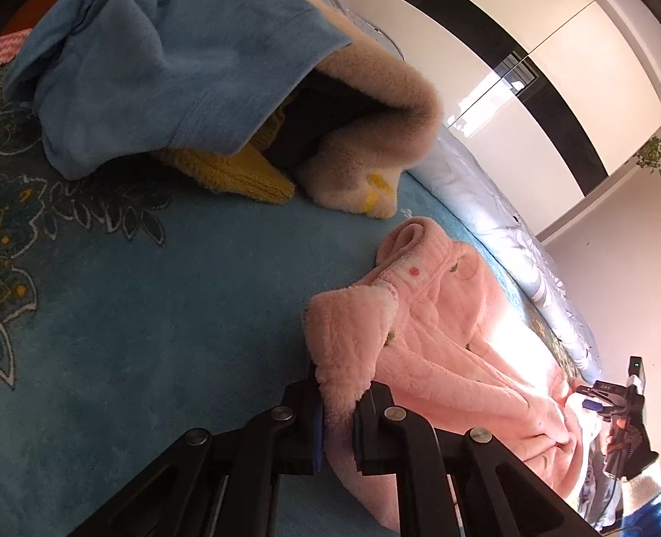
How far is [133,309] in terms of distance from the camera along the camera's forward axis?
0.10m

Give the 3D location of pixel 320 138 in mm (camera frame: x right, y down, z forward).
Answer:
(-7, -88, 174)

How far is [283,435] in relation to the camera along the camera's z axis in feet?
0.23

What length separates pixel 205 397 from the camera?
99 mm

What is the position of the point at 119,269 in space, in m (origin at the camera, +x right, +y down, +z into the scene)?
(-0.100, -0.001, 0.105)

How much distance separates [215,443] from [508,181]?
76.36 inches

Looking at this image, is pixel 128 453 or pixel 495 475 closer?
pixel 495 475

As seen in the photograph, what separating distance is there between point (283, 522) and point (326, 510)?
0.074 feet

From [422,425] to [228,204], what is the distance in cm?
16.3

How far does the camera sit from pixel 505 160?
1.40 metres

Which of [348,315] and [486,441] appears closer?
[486,441]

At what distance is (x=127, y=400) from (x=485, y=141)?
1848mm

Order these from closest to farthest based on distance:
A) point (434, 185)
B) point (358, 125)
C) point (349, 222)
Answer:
point (358, 125)
point (349, 222)
point (434, 185)

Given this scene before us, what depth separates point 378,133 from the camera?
0.15 m

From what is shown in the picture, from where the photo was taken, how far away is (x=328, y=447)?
86 mm

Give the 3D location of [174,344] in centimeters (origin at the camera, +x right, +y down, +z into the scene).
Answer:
(-6.8, 3.2, 10.4)

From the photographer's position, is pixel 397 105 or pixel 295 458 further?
pixel 397 105

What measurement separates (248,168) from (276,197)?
32mm

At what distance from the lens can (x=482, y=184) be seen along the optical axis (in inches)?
25.68

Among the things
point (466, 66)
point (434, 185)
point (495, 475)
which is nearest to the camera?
point (495, 475)

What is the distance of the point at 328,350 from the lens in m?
0.10

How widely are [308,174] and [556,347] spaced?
0.73 metres

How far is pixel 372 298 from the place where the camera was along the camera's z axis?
0.12m
